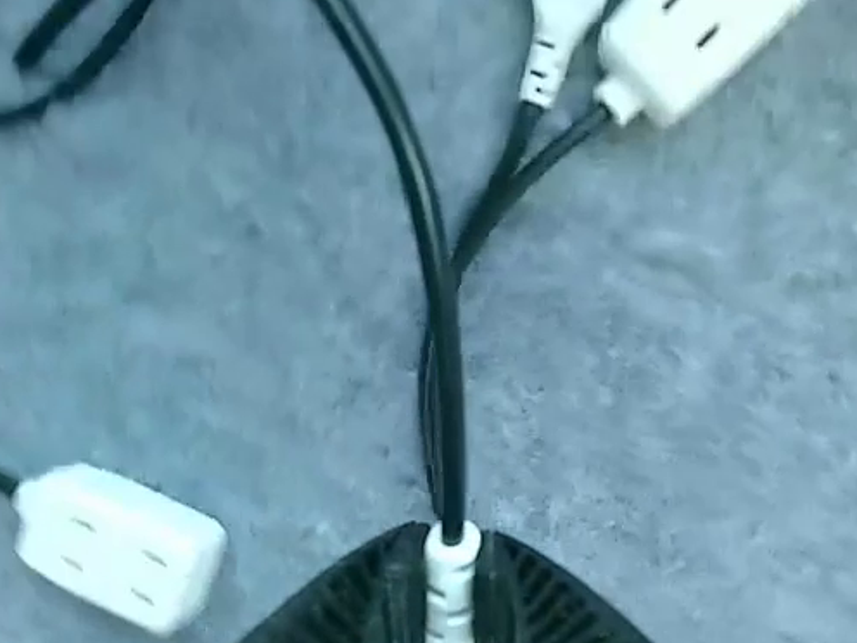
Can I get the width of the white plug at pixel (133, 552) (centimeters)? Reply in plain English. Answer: From the image, the width of the white plug at pixel (133, 552) is estimated at 3.4 cm.
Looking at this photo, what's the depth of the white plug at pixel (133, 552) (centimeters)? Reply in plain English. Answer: The white plug at pixel (133, 552) appears at a camera distance of 21.5 cm.
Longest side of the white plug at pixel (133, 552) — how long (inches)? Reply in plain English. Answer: The estimate for the length of the white plug at pixel (133, 552) is 2.3 in.
